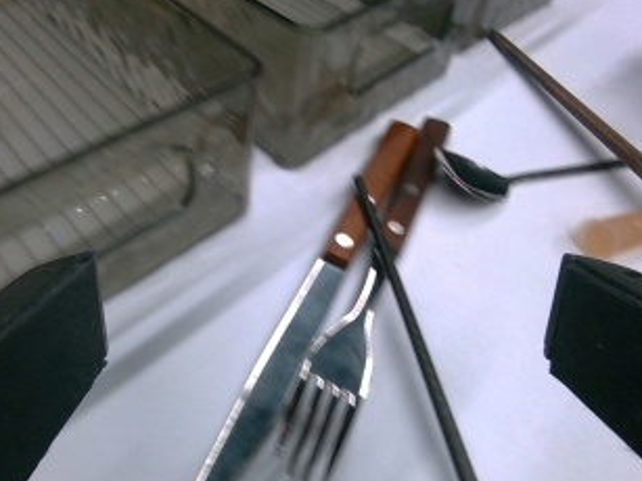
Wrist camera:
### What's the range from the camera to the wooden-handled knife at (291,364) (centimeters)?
17.2 cm

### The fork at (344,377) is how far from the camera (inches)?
6.9 in

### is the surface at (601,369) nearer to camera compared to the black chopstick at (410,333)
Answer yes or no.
Yes

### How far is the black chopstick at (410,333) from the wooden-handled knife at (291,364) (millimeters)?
51 mm

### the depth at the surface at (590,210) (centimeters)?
25.2 cm

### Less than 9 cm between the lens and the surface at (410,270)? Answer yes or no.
No

